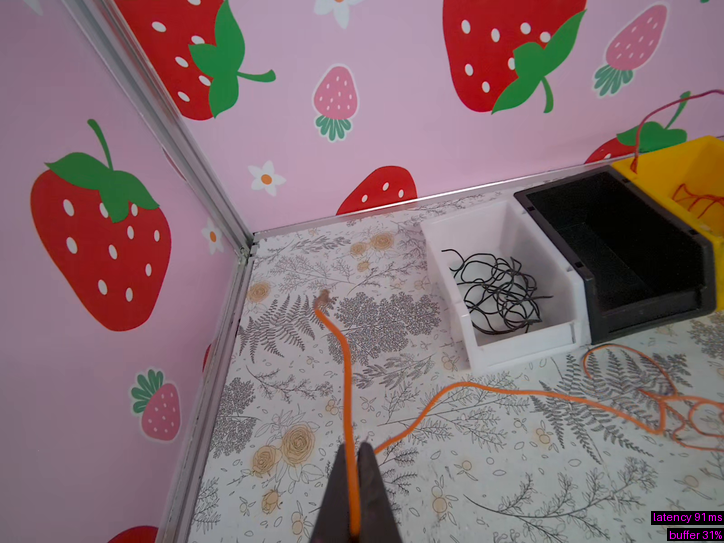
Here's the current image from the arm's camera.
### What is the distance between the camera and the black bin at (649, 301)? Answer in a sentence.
As far as I can tell, the black bin at (649, 301) is 12.0 inches from the camera.

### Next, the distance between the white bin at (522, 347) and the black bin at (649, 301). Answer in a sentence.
The estimated distance from the black bin at (649, 301) to the white bin at (522, 347) is 5.1 inches.

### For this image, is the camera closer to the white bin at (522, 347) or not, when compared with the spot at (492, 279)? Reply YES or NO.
YES

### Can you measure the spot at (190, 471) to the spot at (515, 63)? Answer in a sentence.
The spot at (190, 471) and the spot at (515, 63) sit about 25.8 inches from each other.

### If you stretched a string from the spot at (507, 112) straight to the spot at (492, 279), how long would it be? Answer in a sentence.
The spot at (507, 112) and the spot at (492, 279) sit about 10.0 inches from each other.

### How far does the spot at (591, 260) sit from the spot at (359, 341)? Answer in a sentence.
The straight-line distance between the spot at (359, 341) and the spot at (591, 260) is 12.4 inches.

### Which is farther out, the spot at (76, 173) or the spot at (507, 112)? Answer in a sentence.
Of the spot at (76, 173) and the spot at (507, 112), the camera is farther from the spot at (507, 112).

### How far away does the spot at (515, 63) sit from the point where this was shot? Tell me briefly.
The camera depth at the spot at (515, 63) is 17.2 inches.

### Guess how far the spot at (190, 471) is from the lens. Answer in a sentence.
In camera coordinates, the spot at (190, 471) has a depth of 14.0 inches.

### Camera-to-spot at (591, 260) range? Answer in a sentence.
From where the picture was taken, the spot at (591, 260) is about 15.6 inches away.

